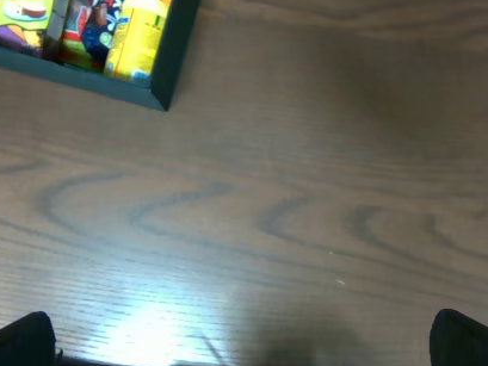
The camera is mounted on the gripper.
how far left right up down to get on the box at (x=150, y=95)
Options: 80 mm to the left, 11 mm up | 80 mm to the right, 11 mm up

80 mm to the left, 11 mm up

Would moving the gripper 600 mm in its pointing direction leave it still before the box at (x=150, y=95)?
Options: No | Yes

No

